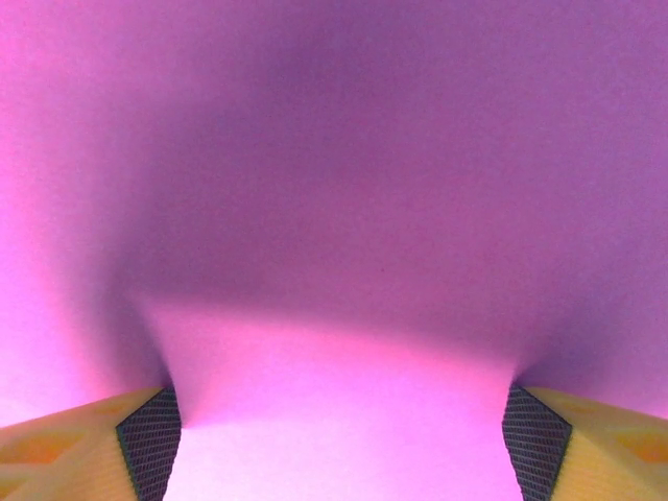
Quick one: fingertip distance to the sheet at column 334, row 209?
Measured from the fingertips, the sheet at column 334, row 209 is 5 cm away.

